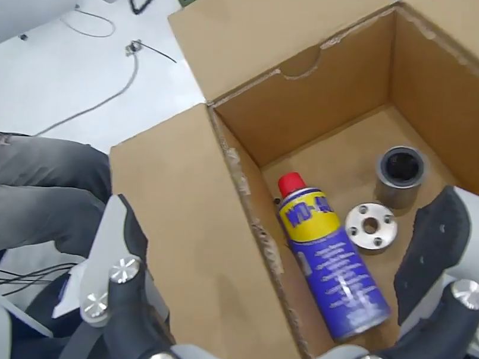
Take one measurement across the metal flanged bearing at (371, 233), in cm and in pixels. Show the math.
Physical size ≈ 5.7 cm
Opposite edges: (371, 202), (371, 251)
Size in the image = 251 − 202 = 49 px
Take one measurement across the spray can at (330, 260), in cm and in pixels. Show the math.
Physical size ≈ 19.4 cm
Opposite edges: (286, 174), (365, 330)
Size in the image = √((365 − 286)² + (330 − 174)²) = 175 px
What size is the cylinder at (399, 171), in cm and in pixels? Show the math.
Physical size ≈ 7.7 cm
Opposite edges: (385, 206), (410, 146)
Size in the image = √((410 − 385)² + (206 − 146)²) = 65 px
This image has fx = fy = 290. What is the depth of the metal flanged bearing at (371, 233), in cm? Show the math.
Distance from the camera = focal length × physical size ÷ size in the image = 290 × 5.7 ÷ 49 = 33.7 cm
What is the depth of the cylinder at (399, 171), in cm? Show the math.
Distance from the camera = focal length × physical size ÷ size in the image = 290 × 7.7 ÷ 65 = 34.4 cm
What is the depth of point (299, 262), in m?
0.313
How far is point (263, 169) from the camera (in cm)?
43.3
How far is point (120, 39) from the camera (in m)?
1.808
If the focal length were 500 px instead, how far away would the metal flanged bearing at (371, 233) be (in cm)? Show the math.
Distance from the camera = focal length × physical size ÷ size in the image = 500 × 5.7 ÷ 49 = 58.2 cm
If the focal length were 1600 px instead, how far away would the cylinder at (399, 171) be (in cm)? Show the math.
Distance from the camera = focal length × physical size ÷ size in the image = 1600 × 7.7 ÷ 65 = 189.5 cm
